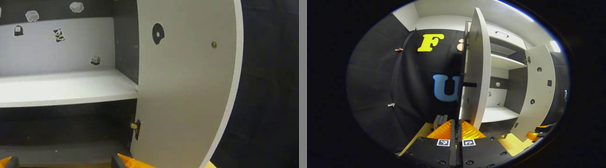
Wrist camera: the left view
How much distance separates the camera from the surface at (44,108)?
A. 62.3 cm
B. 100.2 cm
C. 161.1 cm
A. 62.3 cm
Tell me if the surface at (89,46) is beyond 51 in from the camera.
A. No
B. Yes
A. No
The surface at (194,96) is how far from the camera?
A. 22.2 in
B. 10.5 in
B. 10.5 in
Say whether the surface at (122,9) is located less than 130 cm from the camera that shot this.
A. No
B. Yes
B. Yes
